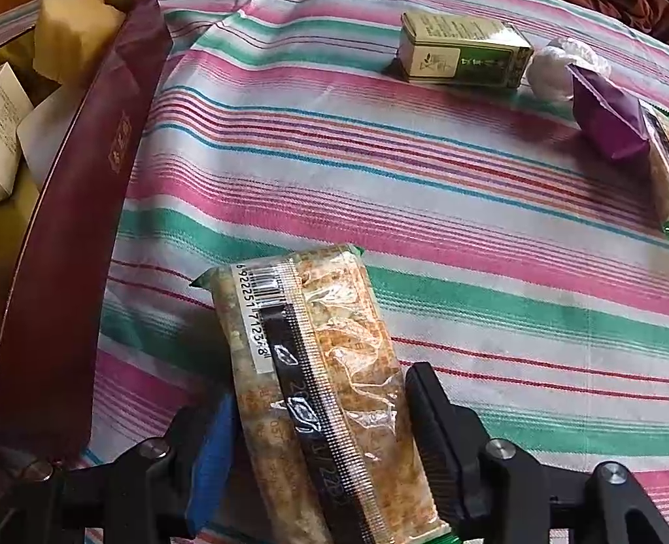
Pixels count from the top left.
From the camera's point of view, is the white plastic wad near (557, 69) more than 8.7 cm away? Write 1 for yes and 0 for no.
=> 1
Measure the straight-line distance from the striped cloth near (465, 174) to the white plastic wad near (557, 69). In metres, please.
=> Roughly 0.085 m.
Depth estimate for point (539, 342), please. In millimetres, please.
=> About 133 mm from the camera.
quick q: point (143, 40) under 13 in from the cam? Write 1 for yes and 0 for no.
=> 1
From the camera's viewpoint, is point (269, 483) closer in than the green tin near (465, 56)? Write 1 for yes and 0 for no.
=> 1
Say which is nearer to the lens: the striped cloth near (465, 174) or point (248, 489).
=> Closer: point (248, 489)
